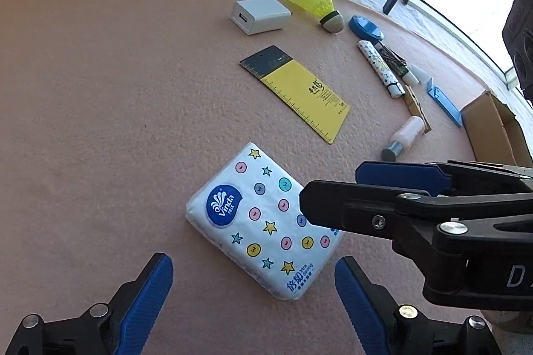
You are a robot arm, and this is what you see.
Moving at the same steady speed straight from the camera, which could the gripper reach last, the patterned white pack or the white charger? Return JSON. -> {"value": "the white charger"}
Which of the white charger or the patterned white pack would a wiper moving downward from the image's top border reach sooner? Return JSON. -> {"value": "the white charger"}
